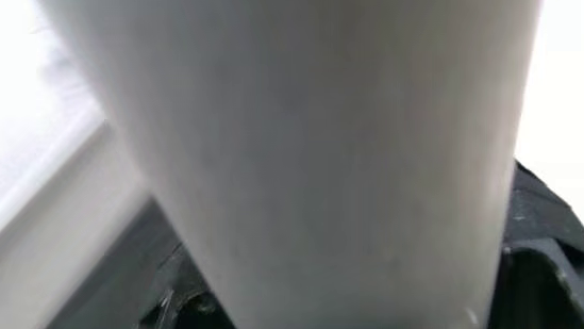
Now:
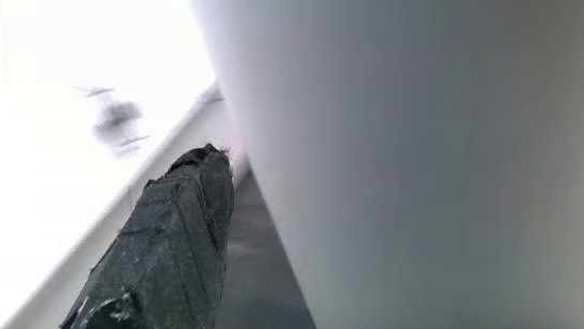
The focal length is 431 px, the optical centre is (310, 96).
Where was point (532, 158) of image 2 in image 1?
out of view
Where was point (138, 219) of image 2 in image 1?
on the gripper
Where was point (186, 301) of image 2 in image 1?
on the gripper
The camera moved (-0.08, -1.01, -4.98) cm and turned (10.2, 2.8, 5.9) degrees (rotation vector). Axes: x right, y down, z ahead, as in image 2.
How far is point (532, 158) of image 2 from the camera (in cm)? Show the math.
In image 1: out of view, so can't triangulate
Depth ≈ 5.0 cm
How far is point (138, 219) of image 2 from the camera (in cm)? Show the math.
In image 1: it moves with the camera, so can't triangulate
Depth ≈ 7.2 cm
